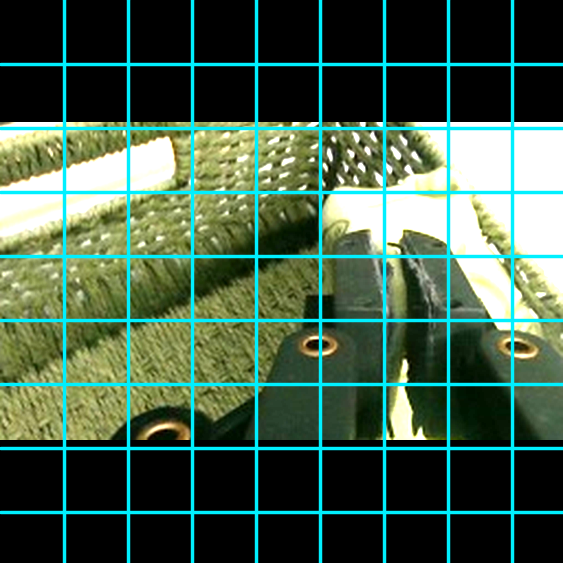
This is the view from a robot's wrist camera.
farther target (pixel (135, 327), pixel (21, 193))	pixel (21, 193)
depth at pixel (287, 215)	30 centimeters
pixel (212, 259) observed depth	29 centimeters
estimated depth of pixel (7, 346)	26 centimeters
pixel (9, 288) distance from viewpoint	24 centimeters
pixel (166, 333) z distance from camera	26 centimeters
